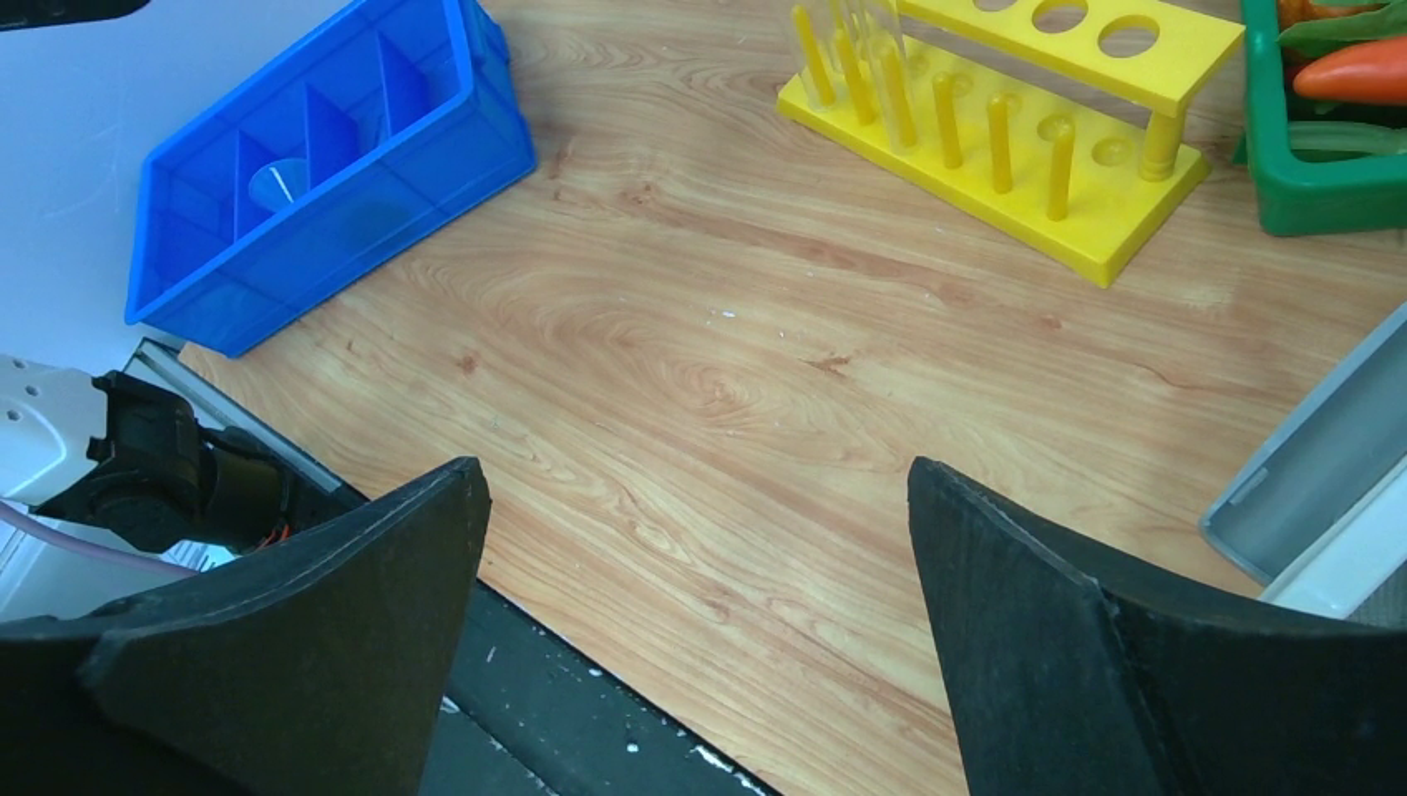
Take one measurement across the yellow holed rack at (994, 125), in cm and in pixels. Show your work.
Physical span ~ 21.5 cm
Edges: (800, 64), (1205, 161)
Span in pixels = sqrt((1205 - 800)**2 + (161 - 64)**2) = 416 px
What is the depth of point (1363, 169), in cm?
26.4
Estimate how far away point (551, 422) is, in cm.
45.8
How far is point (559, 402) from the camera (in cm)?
46.0
